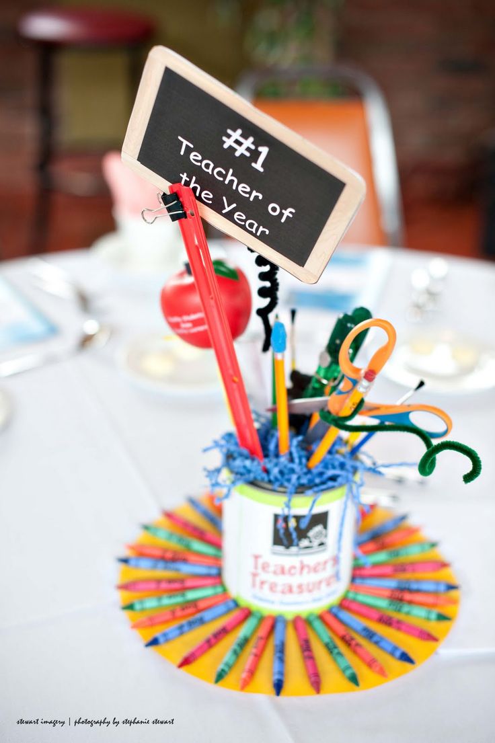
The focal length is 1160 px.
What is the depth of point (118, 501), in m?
1.138
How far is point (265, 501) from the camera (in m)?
0.933
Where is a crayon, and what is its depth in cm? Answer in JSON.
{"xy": [404, 595], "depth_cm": 100.3}
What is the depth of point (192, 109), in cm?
87.7
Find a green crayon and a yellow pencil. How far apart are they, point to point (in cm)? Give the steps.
Green crayon: pixel (398, 607), depth: about 99.3 cm
Yellow pencil: pixel (280, 384), depth: about 91.3 cm
Gap in the image plane: about 21.9 cm
Depth gap = 99.3 - 91.3 = 8.0 cm
Total distance = sqrt(gap in the image plane^2 + depth gap^2) = sqrt(21.9^2 + 8.0^2) = 23.3 cm
